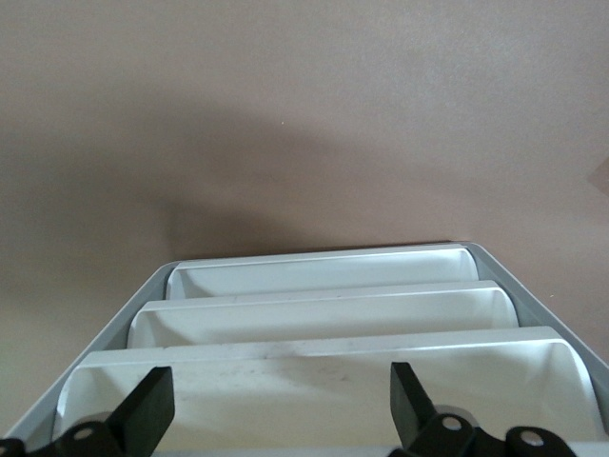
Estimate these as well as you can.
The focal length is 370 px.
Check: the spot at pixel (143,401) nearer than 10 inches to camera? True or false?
True
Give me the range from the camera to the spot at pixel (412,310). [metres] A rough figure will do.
0.25 metres
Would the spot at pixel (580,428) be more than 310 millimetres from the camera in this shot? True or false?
False
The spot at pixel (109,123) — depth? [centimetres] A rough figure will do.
30 centimetres
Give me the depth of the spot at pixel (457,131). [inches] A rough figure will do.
11 inches
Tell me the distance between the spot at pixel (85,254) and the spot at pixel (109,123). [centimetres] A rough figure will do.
13 centimetres
